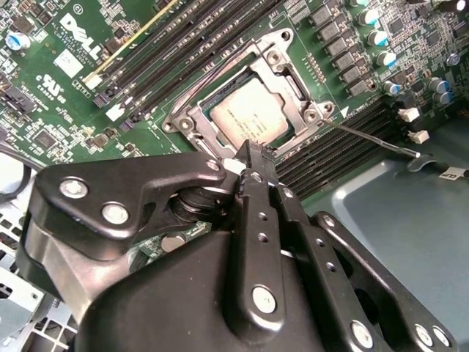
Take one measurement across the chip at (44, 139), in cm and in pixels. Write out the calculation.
Physical size ≈ 1.1 cm
Edges: (38, 134), (51, 146)
Apparent size = sqrt((51 - 38)^2 + (146 - 134)^2) = 18 px
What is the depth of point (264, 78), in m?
0.18
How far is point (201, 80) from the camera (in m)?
0.18
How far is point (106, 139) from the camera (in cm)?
19.9
